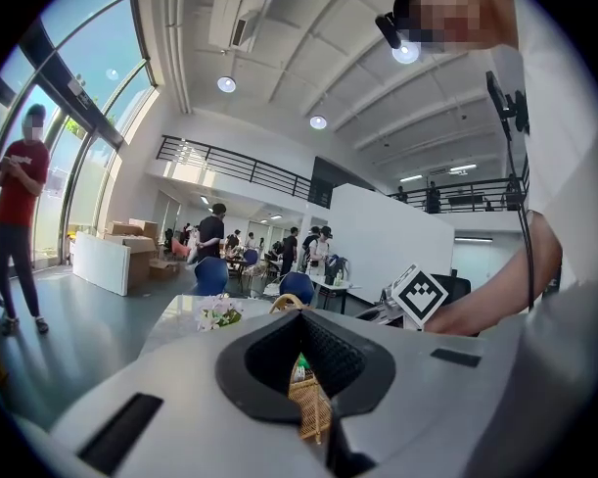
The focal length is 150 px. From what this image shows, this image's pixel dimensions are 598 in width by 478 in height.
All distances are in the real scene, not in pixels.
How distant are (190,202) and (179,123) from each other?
4126 mm

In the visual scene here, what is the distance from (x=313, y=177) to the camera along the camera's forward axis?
579.8cm

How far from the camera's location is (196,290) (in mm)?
1604

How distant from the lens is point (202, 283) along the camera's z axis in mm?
1652

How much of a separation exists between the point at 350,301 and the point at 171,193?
25.145ft

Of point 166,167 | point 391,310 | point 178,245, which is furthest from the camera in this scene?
point 178,245

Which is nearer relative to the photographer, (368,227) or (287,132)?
(368,227)

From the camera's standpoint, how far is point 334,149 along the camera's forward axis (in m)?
5.584

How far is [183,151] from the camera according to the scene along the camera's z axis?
10.781ft

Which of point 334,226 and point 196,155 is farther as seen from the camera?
point 334,226

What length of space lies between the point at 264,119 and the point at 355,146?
411.6 cm

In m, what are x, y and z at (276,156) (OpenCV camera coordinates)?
(-0.763, -2.840, 4.657)

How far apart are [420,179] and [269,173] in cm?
769.1

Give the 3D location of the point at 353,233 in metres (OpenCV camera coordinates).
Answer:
(1.656, -0.164, 4.322)

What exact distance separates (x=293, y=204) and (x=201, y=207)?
16.695ft

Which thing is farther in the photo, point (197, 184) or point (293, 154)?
point (293, 154)

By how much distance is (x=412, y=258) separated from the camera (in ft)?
9.121

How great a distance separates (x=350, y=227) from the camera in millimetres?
4464

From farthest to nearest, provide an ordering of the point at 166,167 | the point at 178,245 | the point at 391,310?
the point at 178,245 > the point at 166,167 > the point at 391,310

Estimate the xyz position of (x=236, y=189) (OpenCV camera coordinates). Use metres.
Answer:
(-1.814, -1.443, 3.987)

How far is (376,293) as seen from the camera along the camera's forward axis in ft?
11.053

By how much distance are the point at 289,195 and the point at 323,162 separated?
257.7 centimetres

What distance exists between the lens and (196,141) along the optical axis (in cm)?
344.0
